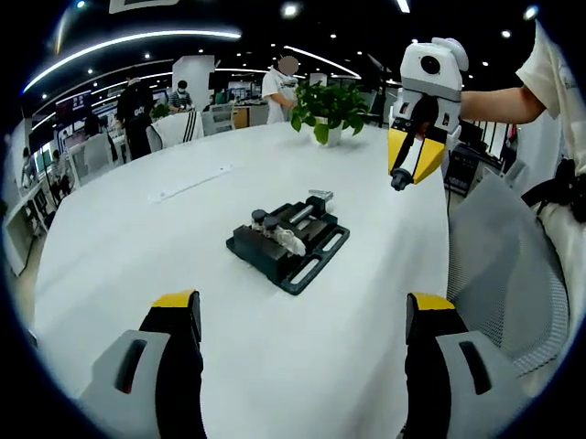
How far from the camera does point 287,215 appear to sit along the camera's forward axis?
307mm

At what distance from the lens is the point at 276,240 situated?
227mm

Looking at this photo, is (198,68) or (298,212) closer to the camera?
(298,212)

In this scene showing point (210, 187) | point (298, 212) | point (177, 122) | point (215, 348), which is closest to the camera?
point (215, 348)

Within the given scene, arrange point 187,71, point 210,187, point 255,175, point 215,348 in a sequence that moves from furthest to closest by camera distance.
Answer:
point 187,71, point 255,175, point 210,187, point 215,348

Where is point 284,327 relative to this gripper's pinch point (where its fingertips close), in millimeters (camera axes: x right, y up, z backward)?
(-21, -63, -62)

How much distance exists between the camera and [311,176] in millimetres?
514

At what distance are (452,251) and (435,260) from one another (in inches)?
3.90

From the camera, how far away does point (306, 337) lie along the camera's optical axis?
17.0 centimetres

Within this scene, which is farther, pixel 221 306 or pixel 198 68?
pixel 198 68

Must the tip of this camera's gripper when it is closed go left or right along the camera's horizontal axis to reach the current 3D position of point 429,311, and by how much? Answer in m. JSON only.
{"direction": "right", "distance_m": 0.062}

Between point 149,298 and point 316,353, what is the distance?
0.21 meters

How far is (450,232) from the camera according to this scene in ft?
1.17

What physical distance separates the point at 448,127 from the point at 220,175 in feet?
1.70

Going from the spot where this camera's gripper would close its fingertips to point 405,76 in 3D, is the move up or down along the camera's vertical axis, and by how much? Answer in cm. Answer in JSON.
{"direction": "up", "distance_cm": 21.9}

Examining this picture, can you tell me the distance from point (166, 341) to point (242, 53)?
648.3cm

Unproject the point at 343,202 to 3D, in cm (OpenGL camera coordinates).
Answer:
(9.2, 2.3, -40.5)

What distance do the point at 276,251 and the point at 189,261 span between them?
13.9 centimetres

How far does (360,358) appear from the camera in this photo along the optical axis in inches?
5.77

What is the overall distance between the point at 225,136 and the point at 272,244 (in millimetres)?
947

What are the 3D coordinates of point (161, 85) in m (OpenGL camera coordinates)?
(-3.904, 3.585, -3.458)

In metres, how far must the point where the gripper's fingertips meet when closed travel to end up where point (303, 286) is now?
0.11

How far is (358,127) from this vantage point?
740 mm

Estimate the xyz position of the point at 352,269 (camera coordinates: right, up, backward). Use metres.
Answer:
(0.072, -0.077, -0.251)

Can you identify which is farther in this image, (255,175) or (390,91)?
(390,91)

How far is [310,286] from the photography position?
8.89 inches

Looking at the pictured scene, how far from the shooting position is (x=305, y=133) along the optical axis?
3.379 feet
